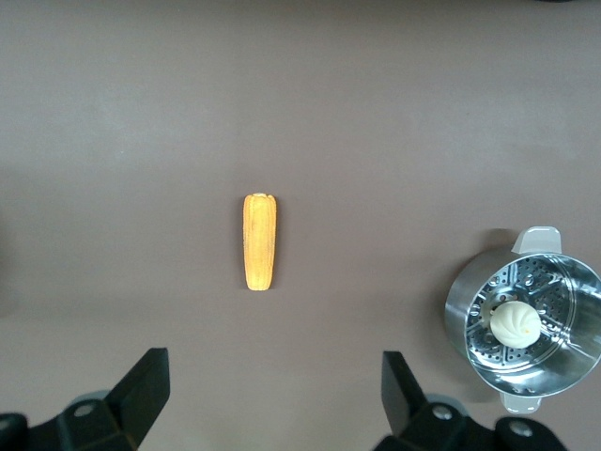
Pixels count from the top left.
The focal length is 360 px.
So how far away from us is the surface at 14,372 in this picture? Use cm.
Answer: 62.5 cm
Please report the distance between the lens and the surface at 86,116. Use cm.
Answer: 56.9 cm
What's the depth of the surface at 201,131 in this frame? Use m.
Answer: 0.579 m
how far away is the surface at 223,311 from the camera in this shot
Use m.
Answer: 0.623 m
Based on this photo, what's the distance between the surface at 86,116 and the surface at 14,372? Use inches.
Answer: 18.0 in
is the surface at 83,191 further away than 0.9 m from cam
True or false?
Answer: false
